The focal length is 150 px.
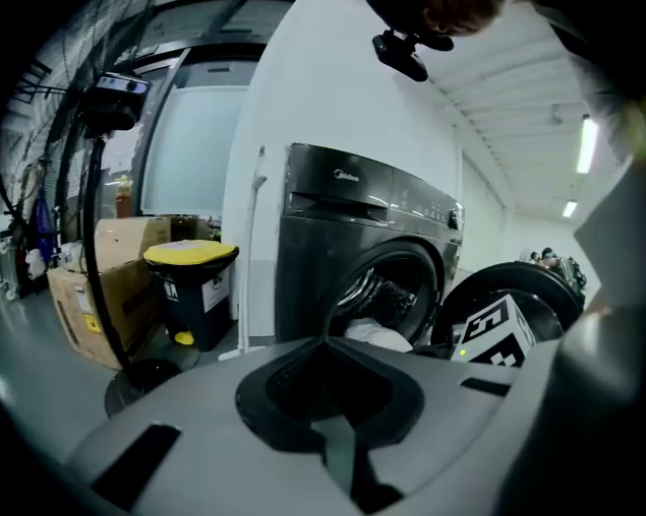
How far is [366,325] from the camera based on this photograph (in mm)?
535

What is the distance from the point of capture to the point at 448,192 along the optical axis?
1.379 m

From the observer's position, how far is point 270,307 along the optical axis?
83.1 cm

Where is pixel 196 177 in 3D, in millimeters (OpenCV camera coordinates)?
(-1015, -659, 949)

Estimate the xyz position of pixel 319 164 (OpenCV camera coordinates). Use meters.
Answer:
(-0.005, -0.160, 0.237)

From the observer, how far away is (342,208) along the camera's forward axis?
26.5 cm

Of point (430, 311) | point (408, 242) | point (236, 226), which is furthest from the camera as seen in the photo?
point (236, 226)

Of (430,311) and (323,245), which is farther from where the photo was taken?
(430,311)

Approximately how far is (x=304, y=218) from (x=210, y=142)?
141.4cm

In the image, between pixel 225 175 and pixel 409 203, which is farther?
pixel 225 175

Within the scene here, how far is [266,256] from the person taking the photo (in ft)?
2.585

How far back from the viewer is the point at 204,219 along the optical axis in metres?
1.254

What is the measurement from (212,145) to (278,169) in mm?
729

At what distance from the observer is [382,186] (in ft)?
0.889

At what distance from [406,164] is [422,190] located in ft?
3.836

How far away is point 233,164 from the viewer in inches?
29.58

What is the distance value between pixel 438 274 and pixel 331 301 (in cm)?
36.1

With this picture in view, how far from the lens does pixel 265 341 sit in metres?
0.814

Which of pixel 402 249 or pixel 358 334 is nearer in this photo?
pixel 402 249

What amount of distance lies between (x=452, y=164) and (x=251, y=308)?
244.9cm

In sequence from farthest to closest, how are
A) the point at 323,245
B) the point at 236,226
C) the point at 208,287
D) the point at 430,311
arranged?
1. the point at 236,226
2. the point at 208,287
3. the point at 430,311
4. the point at 323,245

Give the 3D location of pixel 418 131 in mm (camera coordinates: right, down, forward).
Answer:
(921, -1225, 1094)

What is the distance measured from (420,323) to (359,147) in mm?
1162
